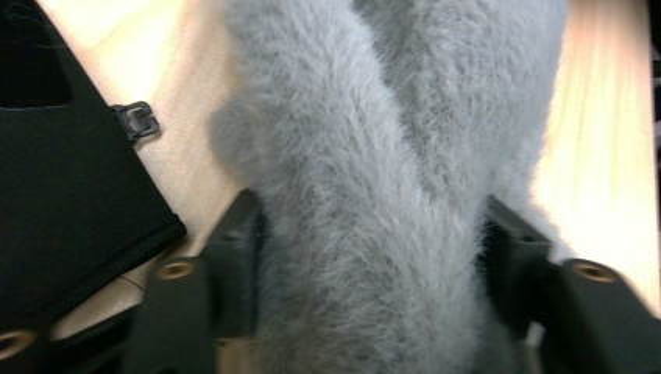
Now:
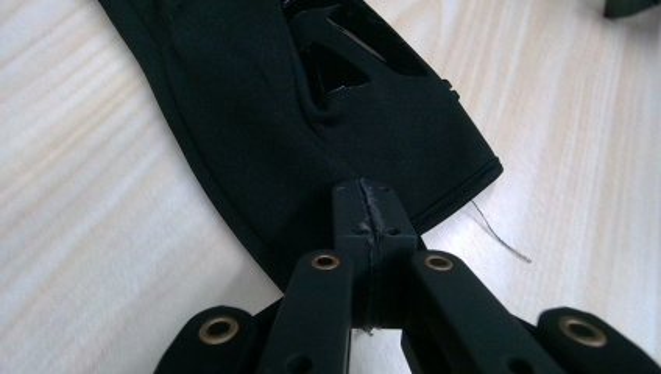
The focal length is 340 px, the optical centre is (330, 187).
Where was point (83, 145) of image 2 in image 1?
out of view
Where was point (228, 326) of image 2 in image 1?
on the gripper
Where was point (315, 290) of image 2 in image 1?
on the gripper
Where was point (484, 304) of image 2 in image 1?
on the gripper
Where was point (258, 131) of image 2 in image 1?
out of view
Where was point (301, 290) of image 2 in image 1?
on the gripper
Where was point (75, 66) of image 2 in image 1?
out of view
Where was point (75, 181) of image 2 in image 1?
out of view
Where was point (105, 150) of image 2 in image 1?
out of view
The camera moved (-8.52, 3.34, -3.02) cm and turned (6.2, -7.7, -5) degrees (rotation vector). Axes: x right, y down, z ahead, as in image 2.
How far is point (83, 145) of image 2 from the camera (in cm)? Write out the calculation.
Same point in image 1: out of view, so can't triangulate
Depth by eye ~ 11.0 cm
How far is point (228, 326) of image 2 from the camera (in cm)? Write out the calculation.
Same point in image 1: it moves with the camera, so can't triangulate
Depth by eye ~ 5.8 cm
